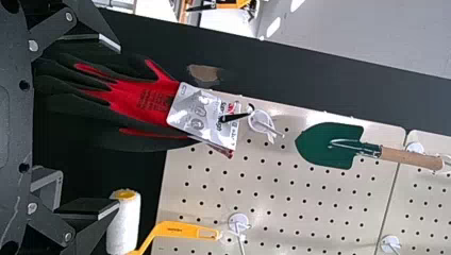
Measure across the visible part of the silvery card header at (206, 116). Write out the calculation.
Physical span ≈ 8.2 cm
Edge pixels: (173, 104), (237, 128)
Span in pixels = √((237 − 173)² + (128 − 104)²) = 68 px
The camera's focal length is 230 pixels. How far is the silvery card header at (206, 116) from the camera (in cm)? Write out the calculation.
Depth = focal length × physical span ÷ span in pixels = 230 × 8.2 ÷ 68 = 27.7 cm
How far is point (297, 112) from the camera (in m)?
0.377
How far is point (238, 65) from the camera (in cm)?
40.4
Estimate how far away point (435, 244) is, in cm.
42.7
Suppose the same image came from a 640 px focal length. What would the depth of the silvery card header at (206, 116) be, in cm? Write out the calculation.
Depth = focal length × physical span ÷ span in pixels = 640 × 8.2 ÷ 68 = 77.2 cm
